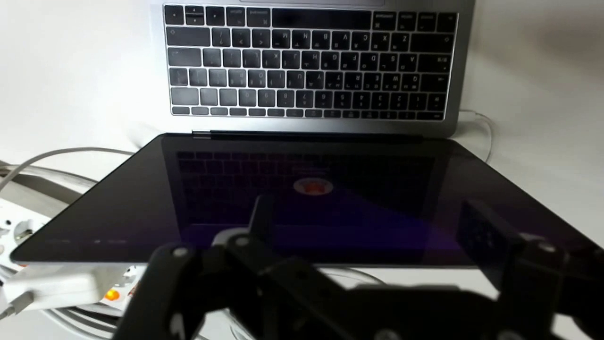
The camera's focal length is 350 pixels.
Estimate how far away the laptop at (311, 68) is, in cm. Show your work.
Physical span: about 30.1 cm
Opposite edges: (158, 68), (464, 68)
Span in pixels = 464 - 158 = 306 px
Depth = focal length * physical span / span in pixels = 350 * 30.1 / 306 = 34.4 cm
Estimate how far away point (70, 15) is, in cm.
32.8
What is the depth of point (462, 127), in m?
0.367
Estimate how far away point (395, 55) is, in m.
0.339
